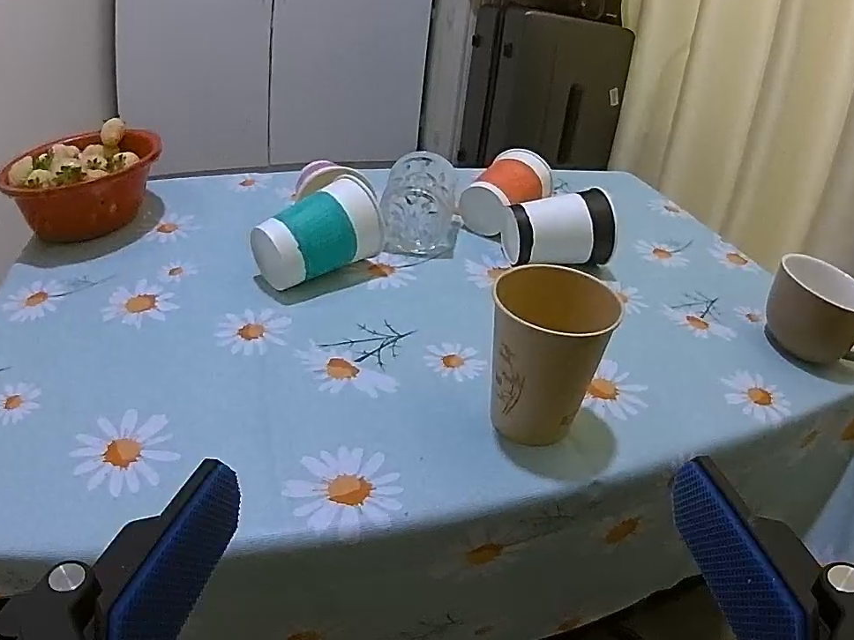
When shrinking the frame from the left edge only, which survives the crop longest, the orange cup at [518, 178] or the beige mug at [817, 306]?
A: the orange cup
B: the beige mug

B

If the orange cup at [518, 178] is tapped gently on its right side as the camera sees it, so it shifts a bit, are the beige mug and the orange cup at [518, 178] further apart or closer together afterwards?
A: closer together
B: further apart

B

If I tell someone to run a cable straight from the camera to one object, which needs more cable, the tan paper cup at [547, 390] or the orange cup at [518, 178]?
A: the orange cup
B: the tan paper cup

A

